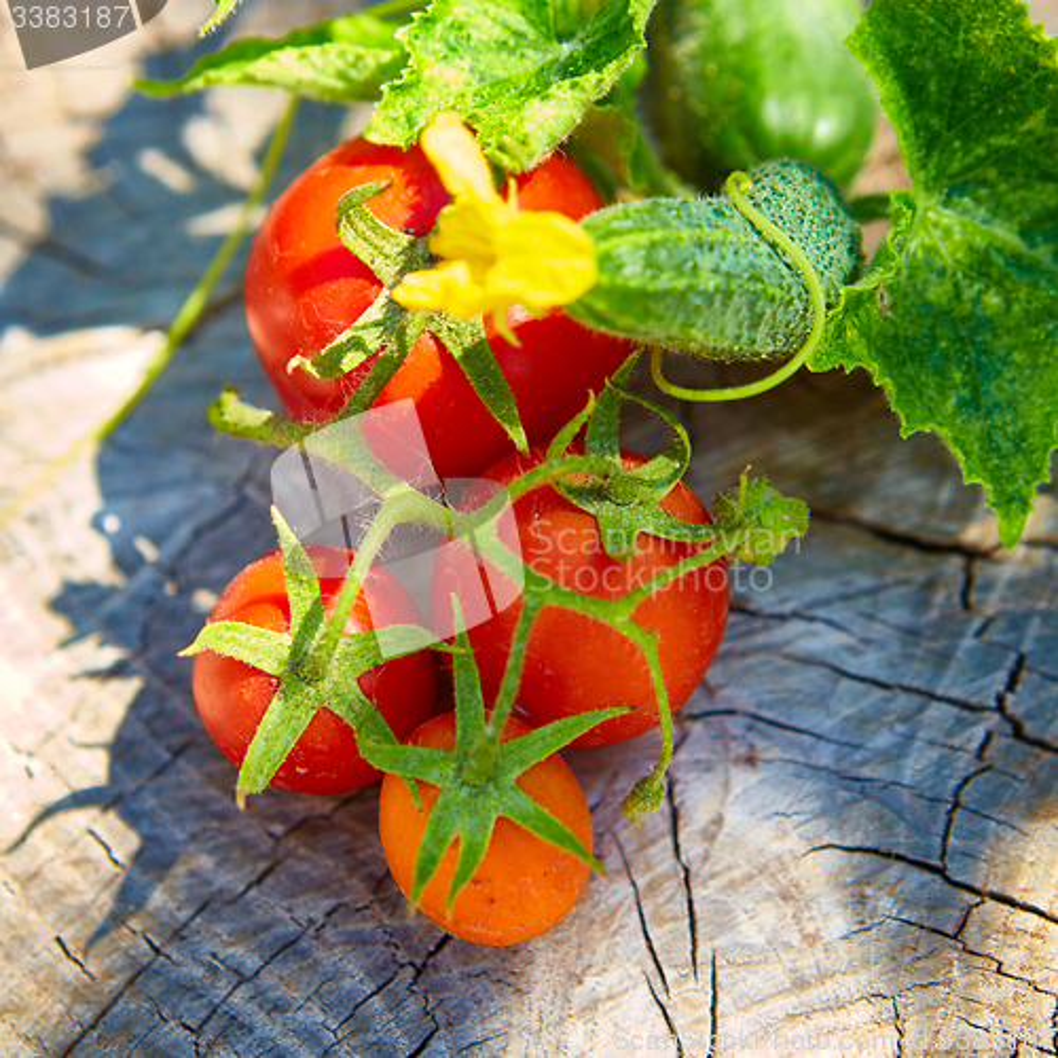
farthest of the tomato calyx at (396, 326) and point (121, 375):
point (121, 375)
farthest of the red tomato at (428, 377) and point (115, 132):
point (115, 132)
farthest of point (953, 606) and the green cucumber at (720, 267):
point (953, 606)
farthest of the orange tomato at (511, 855) and point (193, 189):
point (193, 189)
the cluster of tomatoes depth estimate (centimeters):
23.5
estimated 3D distance, the green cucumber at (720, 267) to the cluster of tomatoes at (549, 546) (centimeters):
5.2
